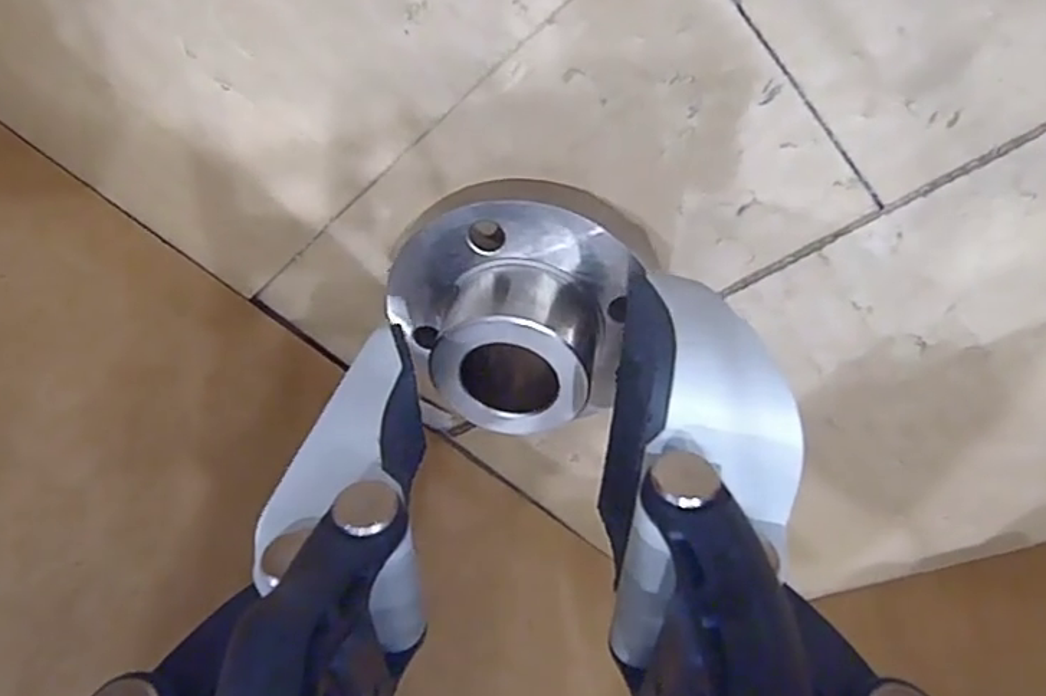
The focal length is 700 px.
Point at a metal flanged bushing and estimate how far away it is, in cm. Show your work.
Pixel: (508, 282)
Edge pixels: (472, 423), (550, 182)
Size in the image = √((550 - 472)² + (423 - 182)²) = 253 px
True size ≈ 4.6 cm
Depth = focal length · true size / size in the image = 700 · 4.6 / 253 = 12.7 cm
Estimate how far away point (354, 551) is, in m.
0.079
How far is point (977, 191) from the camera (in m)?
0.116
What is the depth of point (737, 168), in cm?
12.1
